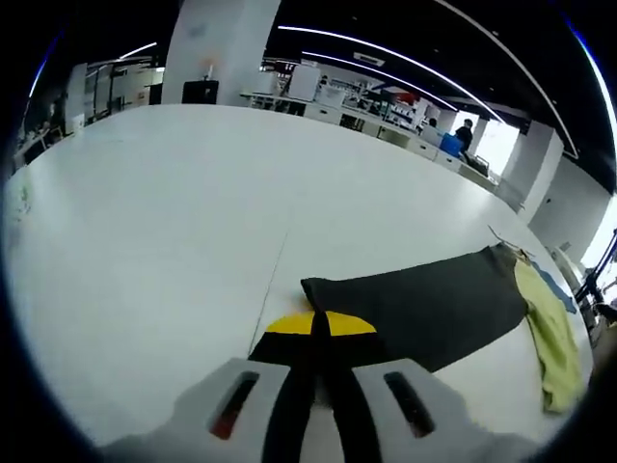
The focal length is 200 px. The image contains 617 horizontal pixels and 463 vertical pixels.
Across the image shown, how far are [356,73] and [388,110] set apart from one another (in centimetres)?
154.4

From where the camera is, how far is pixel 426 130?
2439mm

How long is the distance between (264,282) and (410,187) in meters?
0.378

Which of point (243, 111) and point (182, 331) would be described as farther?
point (243, 111)

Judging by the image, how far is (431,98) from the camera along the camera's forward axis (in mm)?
4900

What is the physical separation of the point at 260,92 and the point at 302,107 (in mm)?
524

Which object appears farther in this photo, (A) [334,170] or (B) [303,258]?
(A) [334,170]

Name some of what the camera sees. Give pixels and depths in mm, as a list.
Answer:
- white table [174,211]: 178 mm

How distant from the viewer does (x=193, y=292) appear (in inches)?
4.61

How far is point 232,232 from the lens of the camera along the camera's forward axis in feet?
0.590

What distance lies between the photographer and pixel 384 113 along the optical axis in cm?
510.2

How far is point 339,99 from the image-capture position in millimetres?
1839

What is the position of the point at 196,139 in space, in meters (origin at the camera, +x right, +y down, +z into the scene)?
(-0.276, -0.199, 0.369)

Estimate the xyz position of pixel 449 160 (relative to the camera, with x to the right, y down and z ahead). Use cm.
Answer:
(162.0, -81.8, 201.2)

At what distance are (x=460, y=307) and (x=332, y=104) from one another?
2194 millimetres

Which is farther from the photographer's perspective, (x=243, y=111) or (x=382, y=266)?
(x=243, y=111)

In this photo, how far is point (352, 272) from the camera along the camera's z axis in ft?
0.585

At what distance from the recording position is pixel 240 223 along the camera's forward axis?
0.635ft
